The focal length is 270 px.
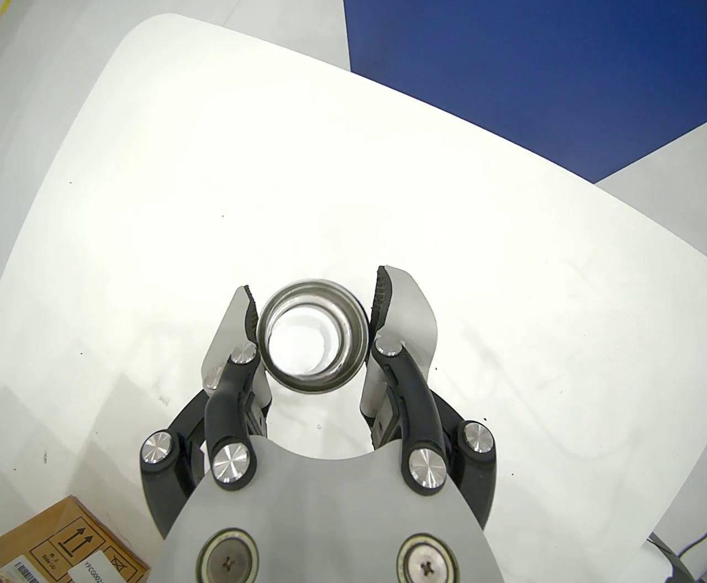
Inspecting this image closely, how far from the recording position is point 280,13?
96.7cm

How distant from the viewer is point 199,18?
1017 mm

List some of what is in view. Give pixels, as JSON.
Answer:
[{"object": "metal ring", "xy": [312, 336]}]

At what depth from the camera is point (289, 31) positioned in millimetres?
955

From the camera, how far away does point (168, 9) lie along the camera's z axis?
104.2 centimetres

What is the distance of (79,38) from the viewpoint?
110.2 centimetres

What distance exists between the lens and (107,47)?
1.071 metres

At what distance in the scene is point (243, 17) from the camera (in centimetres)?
98.8
